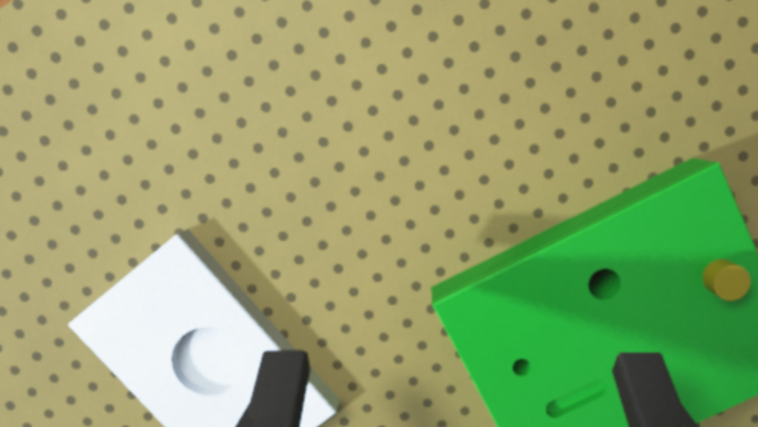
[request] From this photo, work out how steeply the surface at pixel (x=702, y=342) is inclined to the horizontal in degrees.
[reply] 0
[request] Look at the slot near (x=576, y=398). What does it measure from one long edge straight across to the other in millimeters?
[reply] 6
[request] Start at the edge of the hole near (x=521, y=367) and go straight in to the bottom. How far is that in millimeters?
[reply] 10
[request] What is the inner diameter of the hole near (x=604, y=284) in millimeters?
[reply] 9
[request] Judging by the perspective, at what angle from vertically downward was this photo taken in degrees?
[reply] 11
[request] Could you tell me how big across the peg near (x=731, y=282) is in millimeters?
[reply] 10
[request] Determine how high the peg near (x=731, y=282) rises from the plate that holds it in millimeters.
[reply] 6
